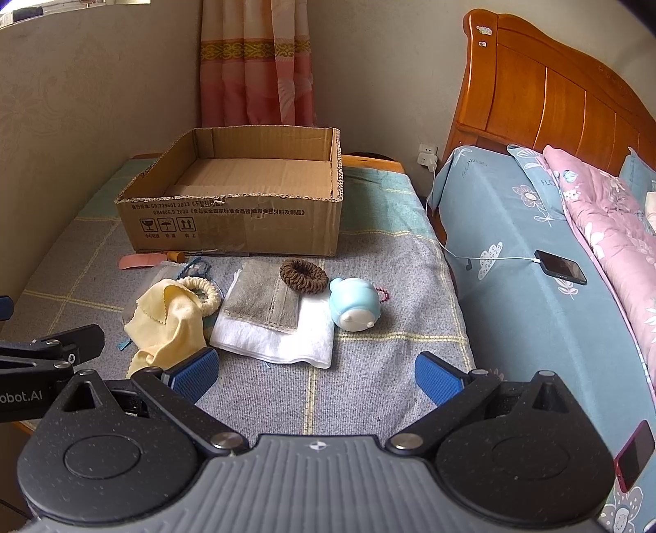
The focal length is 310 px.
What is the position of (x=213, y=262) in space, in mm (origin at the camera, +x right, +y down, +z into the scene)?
(-119, -22, 334)

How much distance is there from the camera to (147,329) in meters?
0.247

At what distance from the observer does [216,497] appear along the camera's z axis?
0.040m

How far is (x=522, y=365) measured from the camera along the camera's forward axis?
531mm

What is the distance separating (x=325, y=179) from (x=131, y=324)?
0.335m

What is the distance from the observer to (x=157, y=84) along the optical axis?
21.58 inches

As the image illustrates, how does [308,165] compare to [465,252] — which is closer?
[308,165]

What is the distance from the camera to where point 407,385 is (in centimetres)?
24.4

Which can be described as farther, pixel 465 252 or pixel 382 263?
pixel 465 252

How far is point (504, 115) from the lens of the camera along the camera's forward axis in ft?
2.969

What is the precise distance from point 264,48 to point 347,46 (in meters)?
0.465

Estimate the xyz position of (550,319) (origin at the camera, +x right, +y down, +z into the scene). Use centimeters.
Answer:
(46.2, 7.5, 47.5)

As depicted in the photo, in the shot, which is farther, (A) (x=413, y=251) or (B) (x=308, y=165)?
(B) (x=308, y=165)

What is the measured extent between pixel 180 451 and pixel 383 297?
0.280 metres

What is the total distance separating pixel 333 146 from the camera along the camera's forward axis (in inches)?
17.84

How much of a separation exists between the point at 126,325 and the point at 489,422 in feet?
0.964

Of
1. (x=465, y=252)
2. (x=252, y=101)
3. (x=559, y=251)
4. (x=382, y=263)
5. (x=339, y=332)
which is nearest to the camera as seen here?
(x=339, y=332)

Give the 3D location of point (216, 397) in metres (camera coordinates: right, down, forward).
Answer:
(-0.083, 0.094, 0.227)

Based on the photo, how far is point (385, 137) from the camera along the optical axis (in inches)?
48.53

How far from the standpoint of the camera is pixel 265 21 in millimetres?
624

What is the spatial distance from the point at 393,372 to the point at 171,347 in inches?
7.33

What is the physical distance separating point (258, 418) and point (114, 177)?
1.728 feet

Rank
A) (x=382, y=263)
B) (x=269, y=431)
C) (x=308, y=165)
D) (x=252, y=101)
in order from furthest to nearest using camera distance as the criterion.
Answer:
(x=252, y=101), (x=308, y=165), (x=382, y=263), (x=269, y=431)
